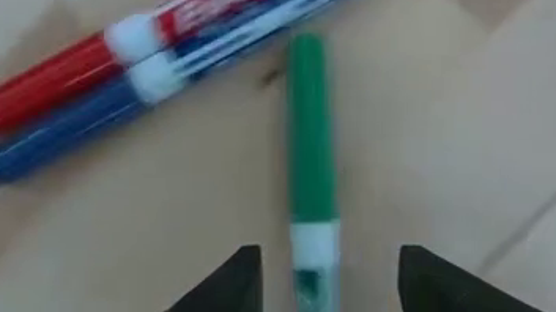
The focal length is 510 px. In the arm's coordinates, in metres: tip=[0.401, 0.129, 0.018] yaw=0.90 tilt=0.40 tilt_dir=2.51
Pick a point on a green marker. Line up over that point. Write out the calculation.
Green marker: at (309, 134)
Spot straight below the gripper: (326, 251)
Error right in the image: about -0.004 m
Error up in the image: about 0.029 m
Image right, in the arm's axes = (cos(yaw), sin(yaw)) = (cos(0.90), sin(0.90)) = (0.622, 0.783)
Image up, in the arm's axes = (-sin(yaw), cos(yaw)) = (-0.783, 0.622)
Move = error right * image right + error up * image up = -0.004 * (0.622, 0.783) + 0.029 * (-0.783, 0.622) = (-0.025, 0.015) m
Goal = tip + move = (0.401, 0.129) + (-0.025, 0.015) = (0.376, 0.144) m
Length of the move = sqrt((-0.025)^2 + 0.015^2) = 0.029 m
Lined up before moving (within 0.02 m)? 0.029 >= 0.02, so no
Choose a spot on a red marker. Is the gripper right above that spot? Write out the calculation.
Red marker: at (93, 62)
Spot straight below the gripper: (326, 251)
Error right in the image: about -0.058 m
Error up in the image: about 0.047 m
Image right, in the arm's axes = (cos(yaw), sin(yaw)) = (cos(0.90), sin(0.90)) = (0.622, 0.783)
Image up, in the arm's axes = (-sin(yaw), cos(yaw)) = (-0.783, 0.622)
Move = error right * image right + error up * image up = -0.058 * (0.622, 0.783) + 0.047 * (-0.783, 0.622) = (-0.073, -0.016) m
Goal = tip + move = (0.401, 0.129) + (-0.073, -0.016) = (0.328, 0.113) m
Length of the move = sqrt((-0.073)^2 + (-0.016)^2) = 0.075 m
Lined up (within 0.02 m)? 0.075 >= 0.02, so no
